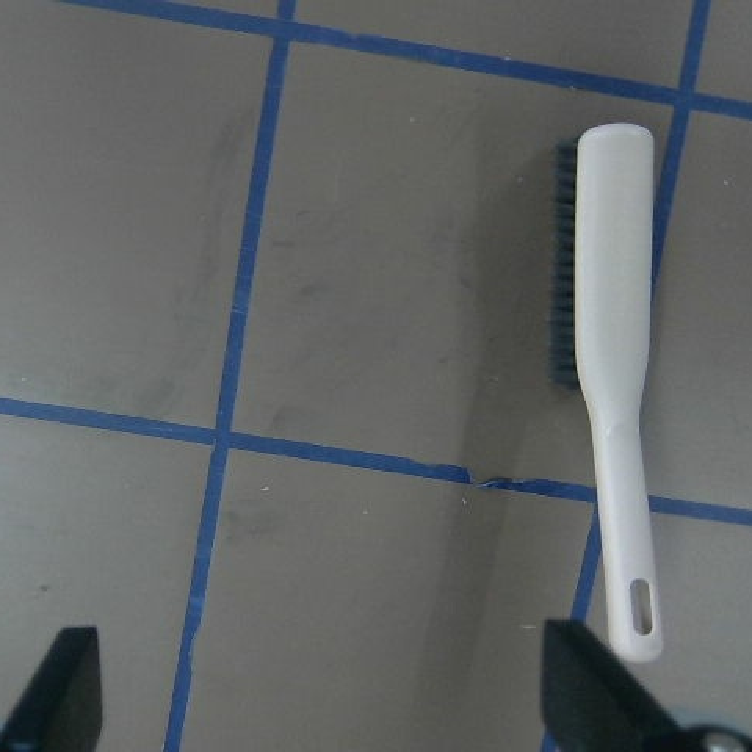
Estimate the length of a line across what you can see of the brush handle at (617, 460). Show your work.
Actual span ~ 27.1 cm
Opposite edges: (611, 124), (621, 655)
Span in the image = sqrt((621 - 611)**2 + (655 - 124)**2) = 531 px
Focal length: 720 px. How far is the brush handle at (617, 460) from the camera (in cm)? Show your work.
Depth = focal length * actual span / span in the image = 720 * 27.1 / 531 = 36.7 cm
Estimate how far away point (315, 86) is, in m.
0.413
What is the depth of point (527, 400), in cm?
43.8
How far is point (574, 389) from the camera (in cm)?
43.7
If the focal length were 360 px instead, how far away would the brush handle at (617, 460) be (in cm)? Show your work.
Depth = focal length * actual span / span in the image = 360 * 27.1 / 531 = 18.4 cm
